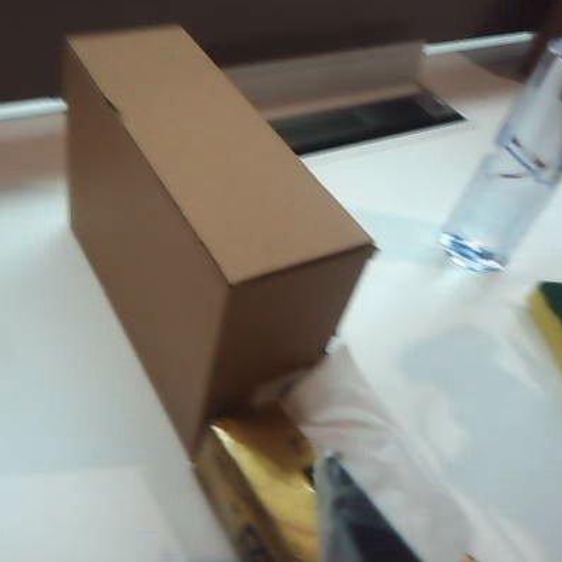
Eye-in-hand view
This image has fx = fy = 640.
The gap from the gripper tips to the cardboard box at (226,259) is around 22.3 cm.
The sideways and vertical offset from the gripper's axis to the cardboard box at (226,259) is 2.4 cm right and 9.0 cm down.
